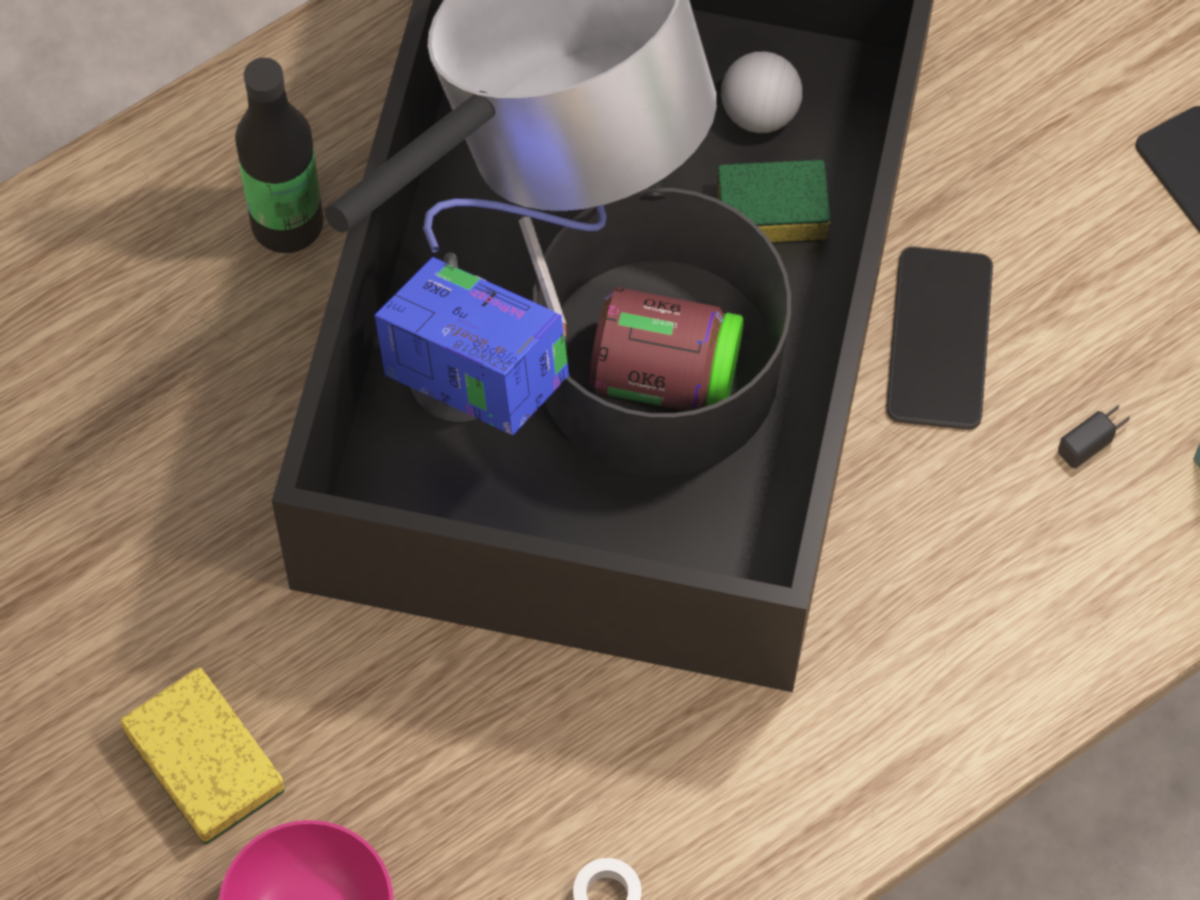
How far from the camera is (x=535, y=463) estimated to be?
265.8cm

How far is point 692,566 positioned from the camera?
2622 millimetres

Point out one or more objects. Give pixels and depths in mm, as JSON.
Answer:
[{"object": "pot", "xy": [567, 127], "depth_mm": 2483}]

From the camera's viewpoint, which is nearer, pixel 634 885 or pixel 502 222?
pixel 634 885

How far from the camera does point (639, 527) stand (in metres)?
2.635

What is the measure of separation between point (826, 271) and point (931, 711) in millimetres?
387

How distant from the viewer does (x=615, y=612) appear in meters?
2.512

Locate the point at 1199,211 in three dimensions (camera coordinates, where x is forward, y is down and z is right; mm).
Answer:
(2752, -196, 492)

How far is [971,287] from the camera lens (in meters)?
2.721

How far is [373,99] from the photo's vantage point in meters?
2.801

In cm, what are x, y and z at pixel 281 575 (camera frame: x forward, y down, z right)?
(261.9, 9.8, -24.9)

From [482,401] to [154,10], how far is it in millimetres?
1206

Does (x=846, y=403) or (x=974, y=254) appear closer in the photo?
(x=846, y=403)

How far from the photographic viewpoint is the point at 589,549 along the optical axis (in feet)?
8.024

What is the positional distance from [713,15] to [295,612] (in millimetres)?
638

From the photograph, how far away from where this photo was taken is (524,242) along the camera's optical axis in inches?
107.94

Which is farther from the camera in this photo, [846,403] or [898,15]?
[898,15]

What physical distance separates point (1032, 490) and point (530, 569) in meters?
0.438
